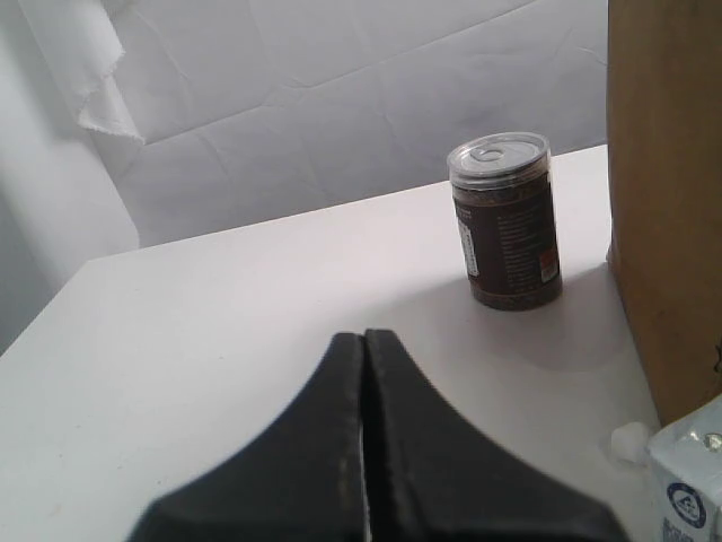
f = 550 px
1. How far does pixel (510, 352) lie from the point of view of this shot?
A. 38.4 cm
B. 19.8 cm
C. 10.2 cm
D. 5.3 cm
A. 38.4 cm
2. I want to know how far pixel (570, 146) is from the camera.
A. 180.5 cm
B. 86.6 cm
B. 86.6 cm
3. Looking at this photo, what's the depth of pixel (716, 116)?
A. 20.4 cm
B. 9.6 cm
A. 20.4 cm
4. Next: pixel (448, 125) or pixel (704, 208), which is closer to the camera?
A. pixel (448, 125)
B. pixel (704, 208)
B. pixel (704, 208)
5. Tell me the distance from the viewpoint to pixel (429, 58).
A. 42.5 cm
B. 79.4 cm
C. 22.7 cm
B. 79.4 cm
